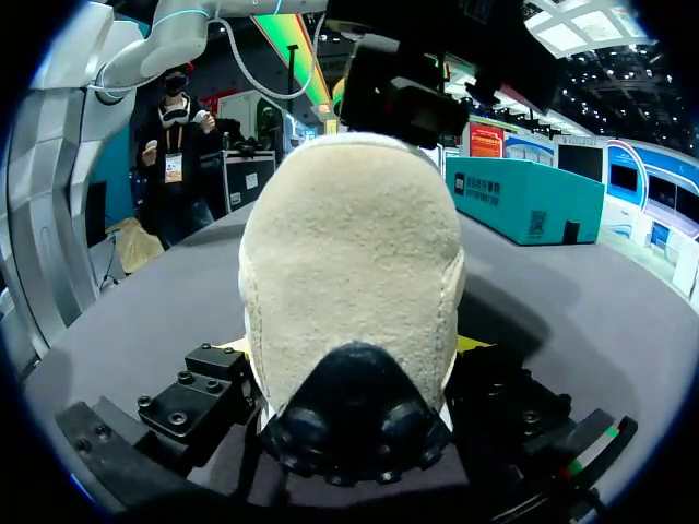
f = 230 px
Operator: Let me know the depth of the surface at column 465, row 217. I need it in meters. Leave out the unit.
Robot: 0.481
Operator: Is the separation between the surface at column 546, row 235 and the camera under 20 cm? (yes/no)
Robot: No
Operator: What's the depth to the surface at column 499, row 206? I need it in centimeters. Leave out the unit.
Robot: 36.6
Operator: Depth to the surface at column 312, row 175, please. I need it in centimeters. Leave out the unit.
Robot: 6.2
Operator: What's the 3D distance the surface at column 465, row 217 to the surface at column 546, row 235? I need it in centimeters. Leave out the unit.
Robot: 20.2
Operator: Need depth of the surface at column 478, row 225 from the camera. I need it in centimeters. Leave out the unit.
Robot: 42.3
